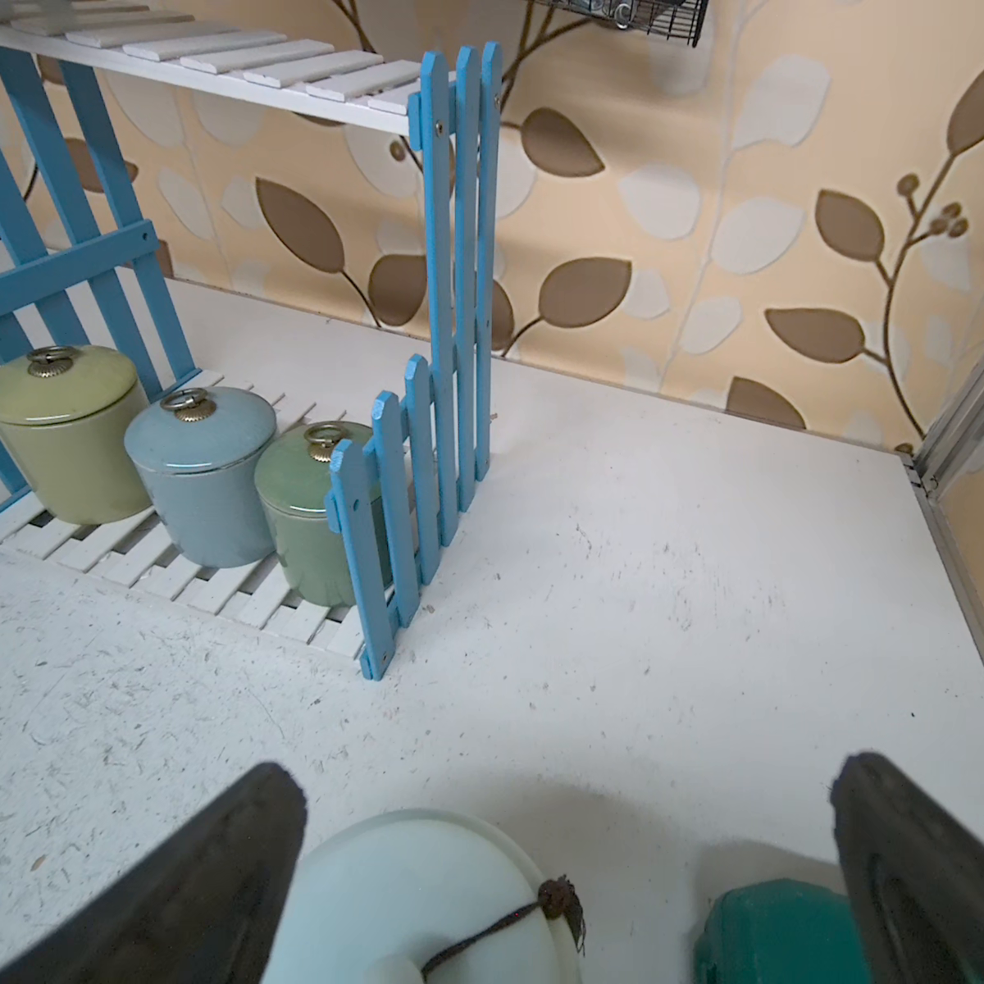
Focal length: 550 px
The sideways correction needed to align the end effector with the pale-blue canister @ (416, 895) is 5 cm left.
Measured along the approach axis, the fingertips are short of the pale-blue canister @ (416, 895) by 4 cm.
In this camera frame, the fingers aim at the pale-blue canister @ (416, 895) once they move down.
